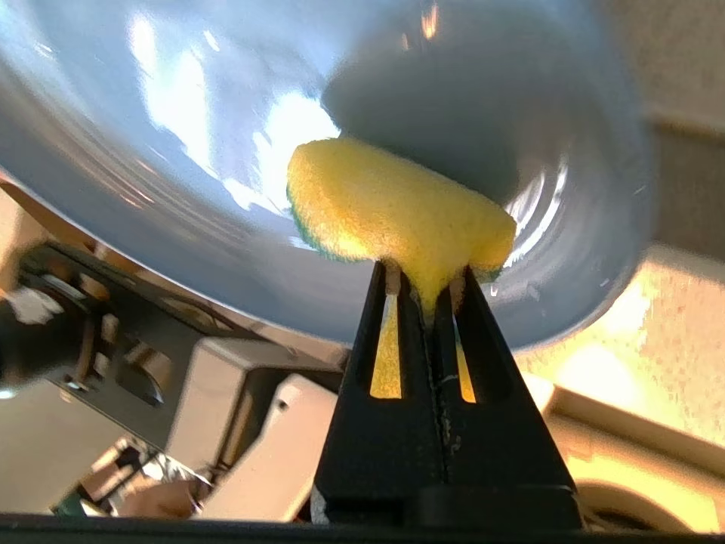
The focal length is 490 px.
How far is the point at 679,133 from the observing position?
36.6cm

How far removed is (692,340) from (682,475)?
1288 mm

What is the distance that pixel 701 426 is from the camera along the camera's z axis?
10.59 inches

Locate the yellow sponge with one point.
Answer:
(394, 208)

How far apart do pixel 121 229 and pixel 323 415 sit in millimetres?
241

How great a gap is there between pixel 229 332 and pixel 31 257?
0.682ft

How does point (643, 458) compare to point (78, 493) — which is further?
point (78, 493)

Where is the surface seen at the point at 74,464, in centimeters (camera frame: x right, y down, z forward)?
(-87.7, 58.5, 149.8)

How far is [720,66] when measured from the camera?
1.140 feet

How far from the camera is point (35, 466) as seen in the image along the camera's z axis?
1365mm

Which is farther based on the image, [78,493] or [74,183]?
[78,493]

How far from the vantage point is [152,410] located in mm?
478

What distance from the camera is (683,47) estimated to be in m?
0.352

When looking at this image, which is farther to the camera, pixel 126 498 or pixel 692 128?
pixel 126 498

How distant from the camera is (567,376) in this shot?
28.8 cm

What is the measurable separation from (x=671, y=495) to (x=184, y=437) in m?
1.258

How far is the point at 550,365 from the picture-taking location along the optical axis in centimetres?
28.9

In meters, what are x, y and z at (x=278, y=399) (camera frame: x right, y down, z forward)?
(-0.074, 0.112, 0.430)
